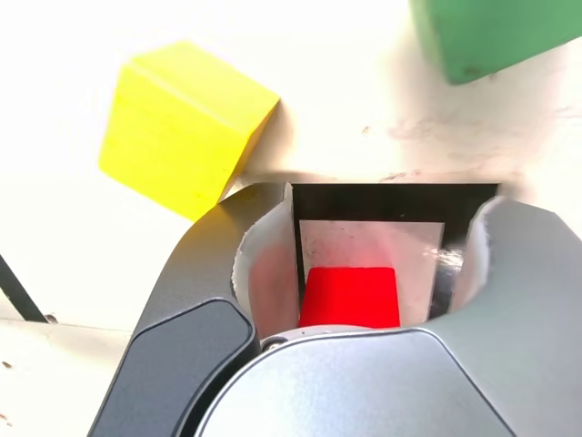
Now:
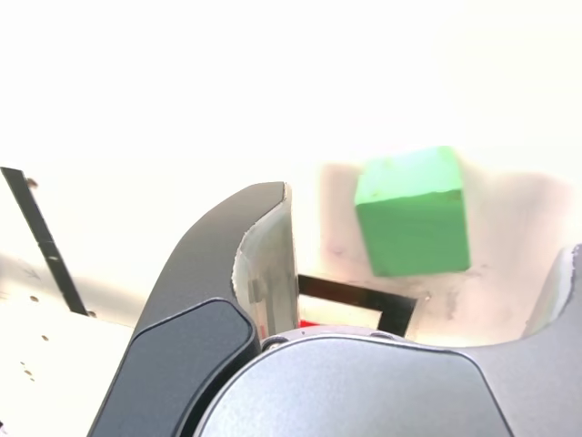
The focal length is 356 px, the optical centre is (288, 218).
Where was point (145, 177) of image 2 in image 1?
[62, 70]
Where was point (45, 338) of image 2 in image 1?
[7, 365]
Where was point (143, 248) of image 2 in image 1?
[88, 199]
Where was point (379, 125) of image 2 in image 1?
out of view
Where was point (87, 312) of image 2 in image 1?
[45, 317]
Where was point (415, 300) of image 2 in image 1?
[496, 185]
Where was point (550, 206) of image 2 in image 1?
out of view
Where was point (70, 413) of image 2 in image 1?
out of view
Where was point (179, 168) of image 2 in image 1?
[105, 38]
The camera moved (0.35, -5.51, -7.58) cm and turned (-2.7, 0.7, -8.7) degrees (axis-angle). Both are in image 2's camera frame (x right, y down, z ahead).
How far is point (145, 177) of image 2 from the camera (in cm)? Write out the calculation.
In image 1: (62, 70)
Lens distortion: small
Without the rotation = (62, 70) rotated by (2.7, -0.7, 8.7) degrees = (78, 15)
Parallax in y = 15 - 177 = -162 px
Pixels from centre = 15 - 218 = -203 px
Depth = (focal length × move down - pixels from centre × move ahead) / parallax = (356 × (-5.51) - (-203) × (-7.58)) / (-162) = (-1961.56 - 1538.74) / (-162) = -3500.3 / (-162) = 21.6 cm
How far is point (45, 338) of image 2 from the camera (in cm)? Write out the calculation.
In image 1: (7, 365)
Lens distortion: small
Without the rotation = (7, 365) rotated by (2.7, -0.7, 8.7) degrees = (-13, 303)
Parallax in x = -13 - 45 = -58 px
Pixels from centre = -13 - 288 = -301 px
Depth = (focal length × move right - pixels from centre × move ahead) / parallax = (356 × 0.35 - (-301) × (-7.58)) / (-58) = (124.6 - 2281.58) / (-58) = -2156.98 / (-58) = 37.2 cm
